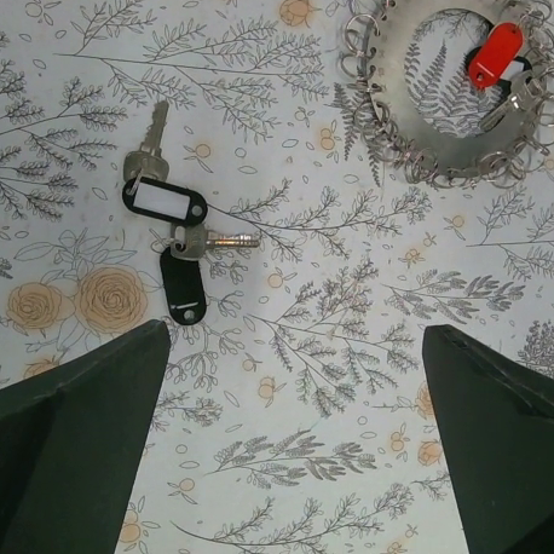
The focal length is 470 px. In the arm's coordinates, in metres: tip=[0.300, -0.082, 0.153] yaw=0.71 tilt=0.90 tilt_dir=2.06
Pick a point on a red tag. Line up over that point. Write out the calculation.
Red tag: pixel (502, 46)
Spot straight below the gripper: (234, 302)
Offset right in the image: about 0.178 m
Offset up in the image: about 0.172 m
Image right, in the arm's axes = (cos(yaw), sin(yaw)) = (cos(0.71), sin(0.71)) = (0.758, 0.652)
Image up, in the arm's axes = (-sin(yaw), cos(yaw)) = (-0.652, 0.758)
Move = offset right * image right + offset up * image up = 0.178 * (0.758, 0.652) + 0.172 * (-0.652, 0.758) = (0.023, 0.246) m
Target = tip + move = (0.300, -0.082) + (0.023, 0.246) = (0.323, 0.164) m
Distance to move = sqrt(0.023^2 + 0.246^2) = 0.247 m
Lined up to begin with (within 0.02 m)? 0.247 >= 0.02, so no
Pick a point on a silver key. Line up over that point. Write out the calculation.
Silver key: pixel (190, 242)
Spot straight below the gripper: (234, 302)
Offset right in the image: about -0.026 m
Offset up in the image: about 0.036 m
Image right, in the arm's axes = (cos(yaw), sin(yaw)) = (cos(0.71), sin(0.71)) = (0.758, 0.652)
Image up, in the arm's axes = (-sin(yaw), cos(yaw)) = (-0.652, 0.758)
Move = offset right * image right + offset up * image up = -0.026 * (0.758, 0.652) + 0.036 * (-0.652, 0.758) = (-0.043, 0.010) m
Target = tip + move = (0.300, -0.082) + (-0.043, 0.010) = (0.257, -0.072) m
Distance to move = sqrt((-0.043)^2 + 0.010^2) = 0.044 m
Lined up to begin with (within 0.02 m)? 0.044 >= 0.02, so no
